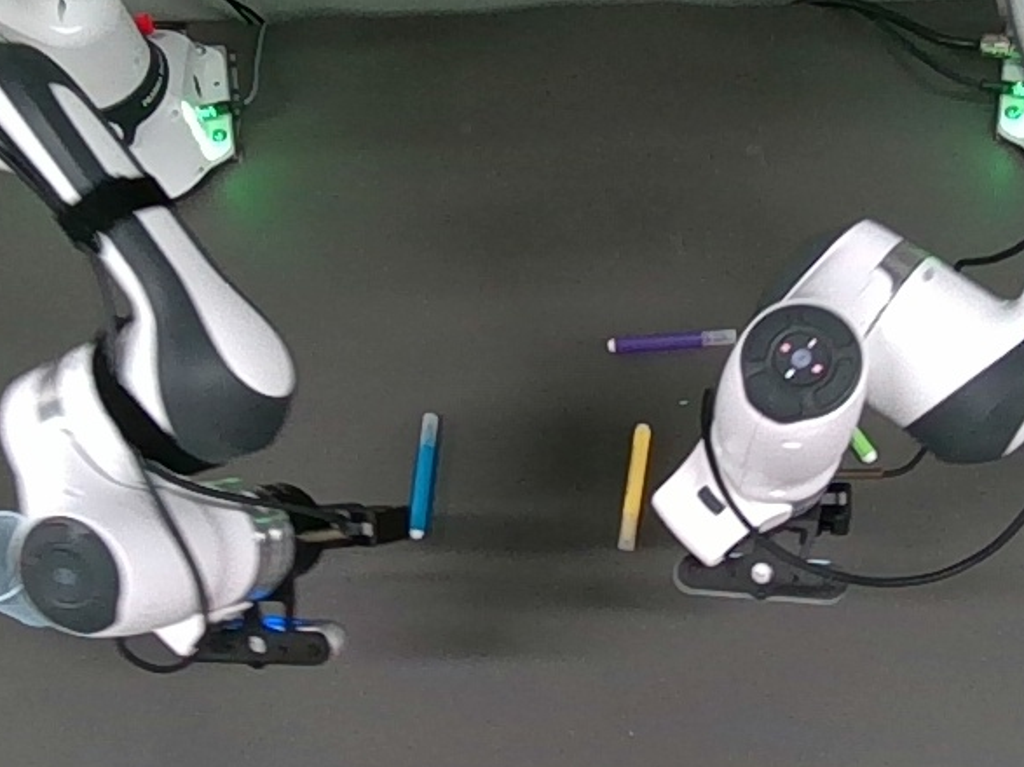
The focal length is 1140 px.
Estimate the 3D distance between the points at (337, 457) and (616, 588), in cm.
31.5
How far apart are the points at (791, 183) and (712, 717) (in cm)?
59.0
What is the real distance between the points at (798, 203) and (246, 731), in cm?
78.6
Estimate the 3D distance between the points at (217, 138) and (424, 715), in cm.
69.5
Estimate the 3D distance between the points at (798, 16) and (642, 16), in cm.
18.0
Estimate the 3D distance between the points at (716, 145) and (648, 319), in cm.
22.7
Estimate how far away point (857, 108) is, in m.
1.270
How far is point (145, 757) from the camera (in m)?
1.044
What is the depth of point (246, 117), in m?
1.303
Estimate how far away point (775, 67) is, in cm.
128.9
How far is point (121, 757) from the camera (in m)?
1.048
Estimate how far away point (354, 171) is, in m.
1.273
